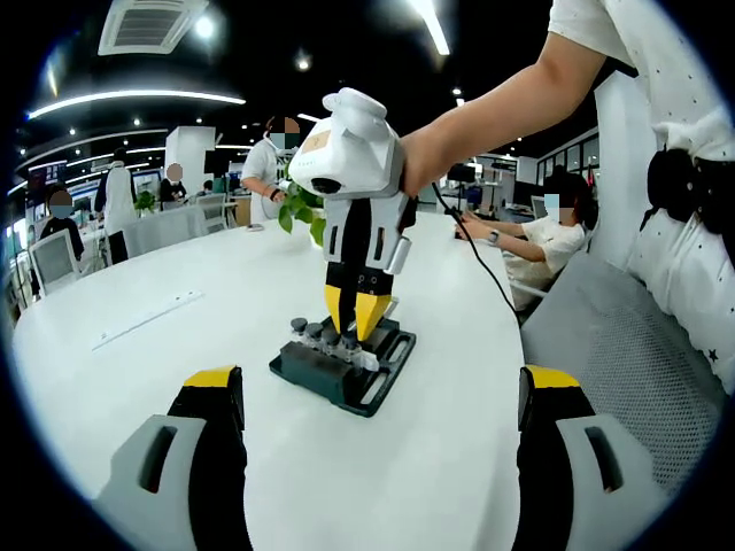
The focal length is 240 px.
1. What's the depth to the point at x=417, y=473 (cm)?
Approximately 14.5 cm.
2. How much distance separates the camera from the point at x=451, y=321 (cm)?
Its depth is about 38.0 cm.
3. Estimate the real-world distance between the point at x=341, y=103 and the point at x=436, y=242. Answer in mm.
I get 808 mm.
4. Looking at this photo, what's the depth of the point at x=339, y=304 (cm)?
Its depth is about 22.3 cm.
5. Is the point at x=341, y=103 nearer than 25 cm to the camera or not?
yes
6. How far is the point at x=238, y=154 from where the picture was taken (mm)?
Roughly 5066 mm.
